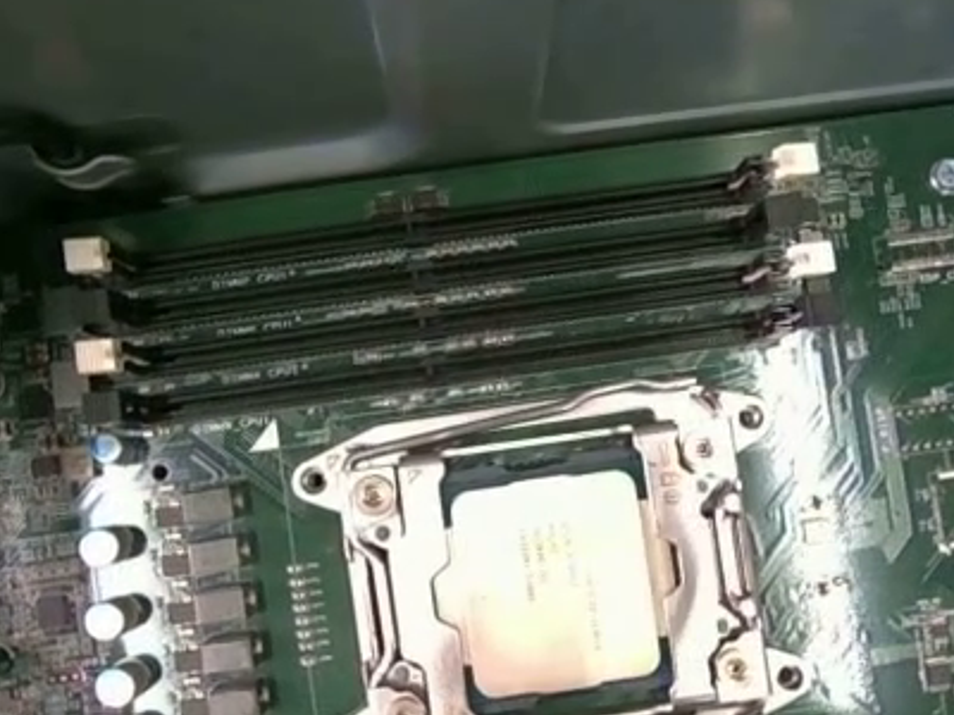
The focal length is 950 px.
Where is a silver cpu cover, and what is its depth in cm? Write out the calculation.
Location: (552, 549)
Edges: (356, 614), (749, 548)
Apparent size = √((749 − 356)² + (614 − 548)²) = 399 px
Real size ≈ 8.3 cm
Distance from the camera = focal length × real size ÷ apparent size = 950 × 8.3 ÷ 399 = 19.8 cm
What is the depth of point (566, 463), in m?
0.197
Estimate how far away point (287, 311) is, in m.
0.201
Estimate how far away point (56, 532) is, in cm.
19.9
